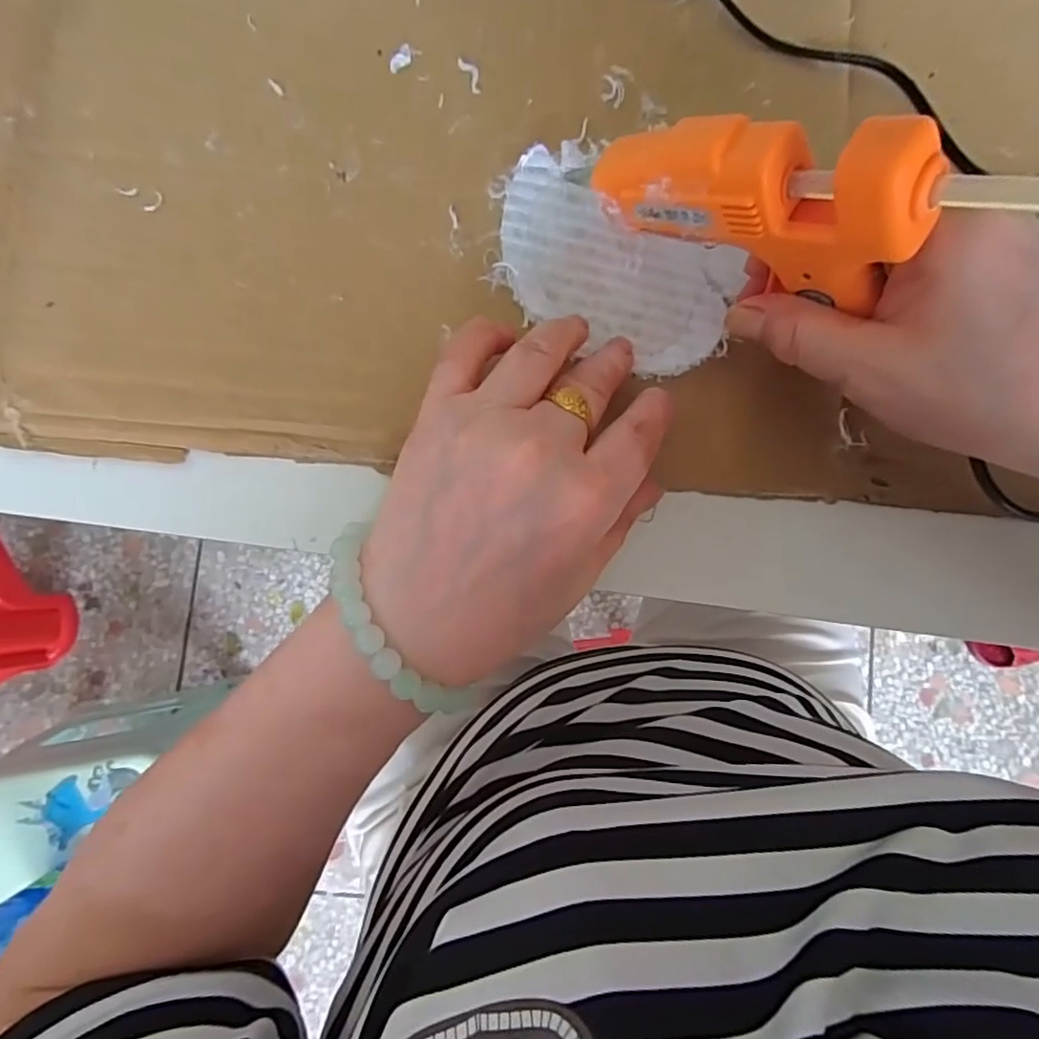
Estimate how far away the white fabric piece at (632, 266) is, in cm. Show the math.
Edges: (503, 194), (724, 337)
Real span ≈ 10.8 cm
Span in pixels = √((724 - 503)² + (337 - 194)²) = 263 px
Focal length ≈ 610 px
Depth = focal length × real span / span in pixels = 610 × 10.8 / 263 = 25.0 cm
